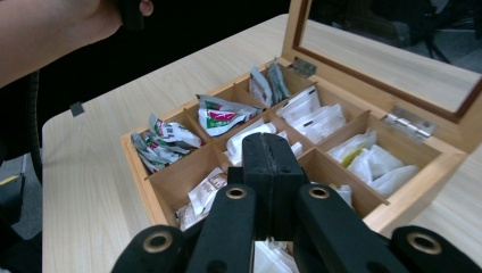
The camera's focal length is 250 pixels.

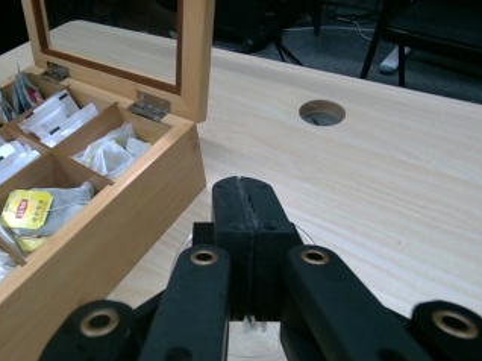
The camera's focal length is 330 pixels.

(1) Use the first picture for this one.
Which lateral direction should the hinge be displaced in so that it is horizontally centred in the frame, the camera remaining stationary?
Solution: Left.
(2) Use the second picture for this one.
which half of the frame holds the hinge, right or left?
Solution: Left.
